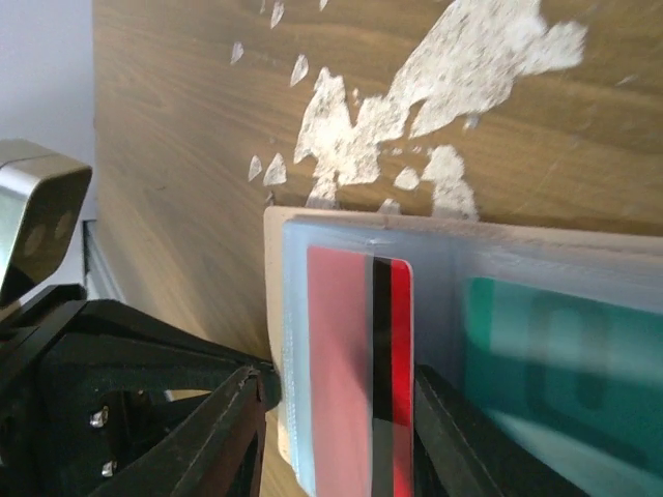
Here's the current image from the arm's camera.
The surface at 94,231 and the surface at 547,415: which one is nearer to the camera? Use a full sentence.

In the comparison between the surface at 94,231 and the surface at 547,415, the closer to the camera is the surface at 547,415.

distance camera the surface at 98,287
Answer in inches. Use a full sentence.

The distance from the camera to the surface at 98,287 is 20.6 inches.

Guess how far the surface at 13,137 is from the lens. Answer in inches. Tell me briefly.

The camera depth at the surface at 13,137 is 18.0 inches.

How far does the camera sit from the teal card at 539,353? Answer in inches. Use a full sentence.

The camera sees the teal card at 539,353 at a depth of 3.0 inches.

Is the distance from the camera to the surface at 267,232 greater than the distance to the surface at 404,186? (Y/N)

Y

